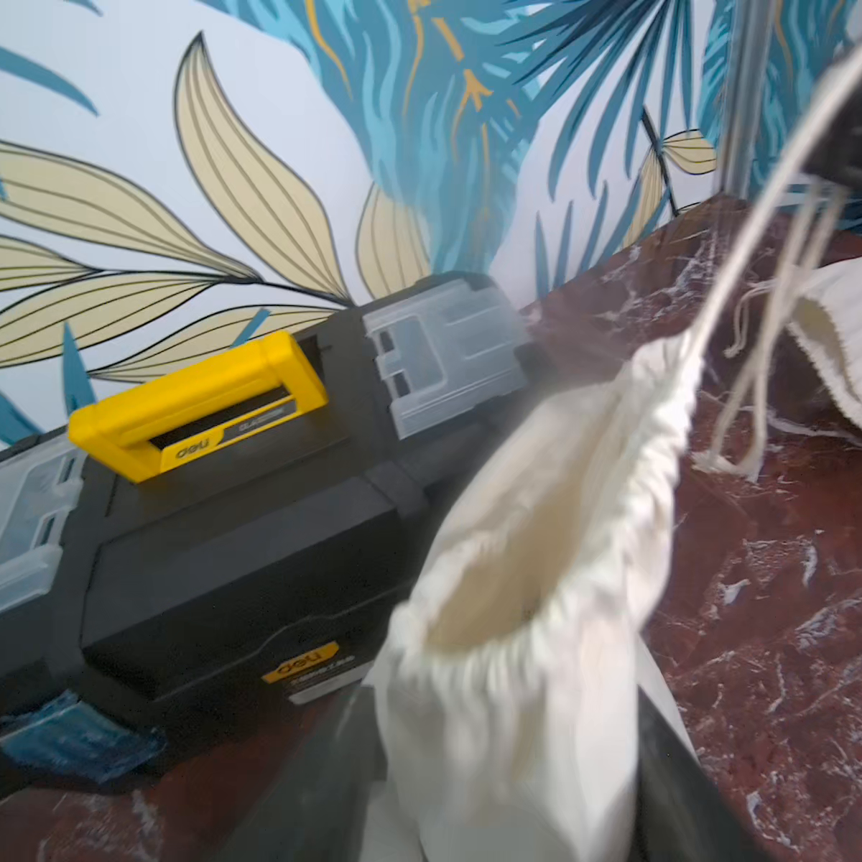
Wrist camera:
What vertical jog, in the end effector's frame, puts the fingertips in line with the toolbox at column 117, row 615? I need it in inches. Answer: Down 4.0 inches.
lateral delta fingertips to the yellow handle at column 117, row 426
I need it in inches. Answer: Left 7.7 inches.
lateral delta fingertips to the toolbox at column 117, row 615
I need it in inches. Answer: Left 7.4 inches.
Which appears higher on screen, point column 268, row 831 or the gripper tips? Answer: The gripper tips.
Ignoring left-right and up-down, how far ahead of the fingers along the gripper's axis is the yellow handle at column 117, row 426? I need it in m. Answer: 0.167 meters.
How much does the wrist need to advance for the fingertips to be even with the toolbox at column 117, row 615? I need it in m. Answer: 0.116 meters.
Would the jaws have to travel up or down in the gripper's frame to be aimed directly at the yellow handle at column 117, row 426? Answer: Down.
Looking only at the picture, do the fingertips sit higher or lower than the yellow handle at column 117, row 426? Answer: Lower.
